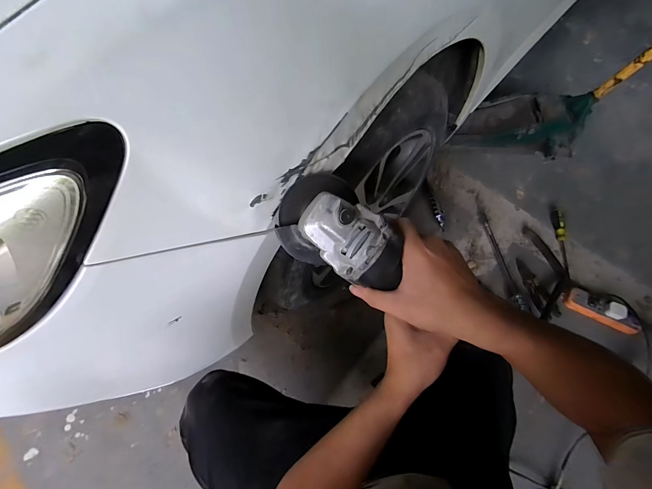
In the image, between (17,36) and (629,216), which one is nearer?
(17,36)

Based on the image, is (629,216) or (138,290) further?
(629,216)

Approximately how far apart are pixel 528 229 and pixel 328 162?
1.027m

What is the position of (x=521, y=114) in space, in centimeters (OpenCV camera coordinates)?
(77.2, -51.6, 119.9)

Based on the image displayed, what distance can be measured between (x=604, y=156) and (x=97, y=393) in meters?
1.808

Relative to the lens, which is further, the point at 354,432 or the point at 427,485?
the point at 427,485

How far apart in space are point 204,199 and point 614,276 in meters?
1.270

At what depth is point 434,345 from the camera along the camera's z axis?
1.057 ft

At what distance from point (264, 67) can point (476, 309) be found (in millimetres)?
297

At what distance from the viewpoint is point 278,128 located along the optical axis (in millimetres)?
313

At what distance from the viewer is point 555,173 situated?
1.309m

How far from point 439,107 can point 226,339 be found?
0.589 metres

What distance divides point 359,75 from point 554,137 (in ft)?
4.027

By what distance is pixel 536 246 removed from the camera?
105.6 cm

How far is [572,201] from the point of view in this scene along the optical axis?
4.135 ft

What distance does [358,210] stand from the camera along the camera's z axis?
307 mm

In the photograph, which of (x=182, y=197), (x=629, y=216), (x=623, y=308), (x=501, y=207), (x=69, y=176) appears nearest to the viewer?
(x=69, y=176)

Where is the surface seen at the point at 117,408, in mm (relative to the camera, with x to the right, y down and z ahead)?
(-533, 418, 801)

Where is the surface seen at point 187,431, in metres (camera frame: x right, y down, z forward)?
(-0.247, 0.333, 0.557)

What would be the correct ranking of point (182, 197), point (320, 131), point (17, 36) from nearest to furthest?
1. point (17, 36)
2. point (182, 197)
3. point (320, 131)

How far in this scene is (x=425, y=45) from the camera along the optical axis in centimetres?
37.4

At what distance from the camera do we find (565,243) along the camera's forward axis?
105.8cm

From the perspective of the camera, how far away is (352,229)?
0.982 feet
